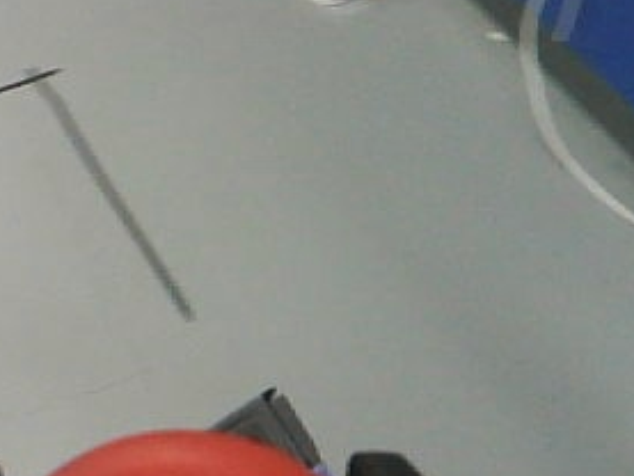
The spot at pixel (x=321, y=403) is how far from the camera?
~131.1 cm
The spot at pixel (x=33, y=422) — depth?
~125.8 cm
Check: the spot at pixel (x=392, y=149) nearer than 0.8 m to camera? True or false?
false
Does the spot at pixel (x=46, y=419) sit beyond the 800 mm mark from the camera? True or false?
true
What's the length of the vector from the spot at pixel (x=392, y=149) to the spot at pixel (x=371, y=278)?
~22.2 cm
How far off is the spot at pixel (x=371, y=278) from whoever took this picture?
~143.2 cm
